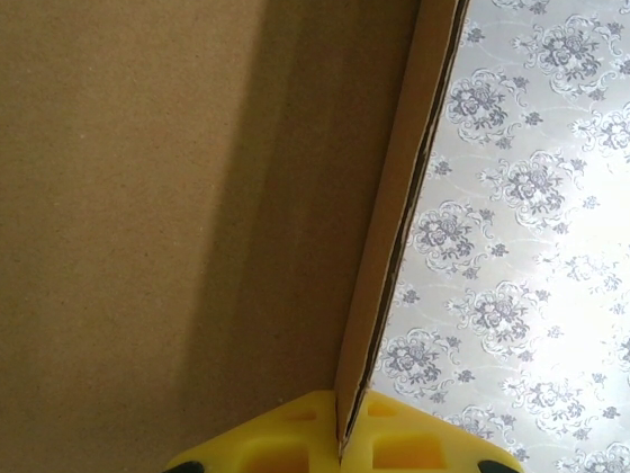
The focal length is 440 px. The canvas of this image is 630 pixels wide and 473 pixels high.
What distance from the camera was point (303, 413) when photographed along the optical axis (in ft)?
0.262

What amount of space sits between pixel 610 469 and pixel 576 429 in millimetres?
46

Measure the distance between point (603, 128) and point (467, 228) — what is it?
142 millimetres

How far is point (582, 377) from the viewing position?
37.3cm

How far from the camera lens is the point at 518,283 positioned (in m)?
0.377

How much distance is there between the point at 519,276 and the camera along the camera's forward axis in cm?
37.6

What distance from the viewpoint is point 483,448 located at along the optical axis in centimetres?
6.4

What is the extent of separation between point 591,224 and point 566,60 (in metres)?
0.142

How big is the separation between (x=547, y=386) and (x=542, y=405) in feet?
0.059

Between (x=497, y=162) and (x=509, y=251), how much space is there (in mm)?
78

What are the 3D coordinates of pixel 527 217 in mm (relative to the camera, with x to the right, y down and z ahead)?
(184, -16, 374)

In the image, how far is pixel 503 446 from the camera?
0.384m

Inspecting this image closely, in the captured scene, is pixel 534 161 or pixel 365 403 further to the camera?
pixel 534 161

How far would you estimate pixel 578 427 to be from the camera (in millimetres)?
375

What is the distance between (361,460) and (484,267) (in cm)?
34.5

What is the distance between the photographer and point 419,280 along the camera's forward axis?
38.7cm

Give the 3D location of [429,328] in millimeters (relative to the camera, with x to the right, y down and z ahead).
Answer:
(102, 82, 387)

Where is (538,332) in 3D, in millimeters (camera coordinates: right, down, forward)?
(197, 85, 376)

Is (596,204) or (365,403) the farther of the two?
(596,204)

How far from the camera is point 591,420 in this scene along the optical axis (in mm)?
374
